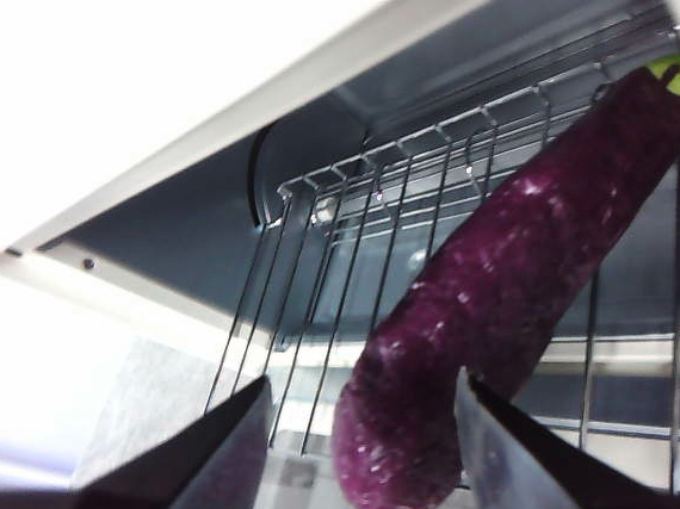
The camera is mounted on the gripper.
[request] I'm curious how wide the dark purple eggplant at [490, 310] is.
A) 1.1 centimetres
B) 3.7 centimetres
C) 2.1 centimetres
[reply] B
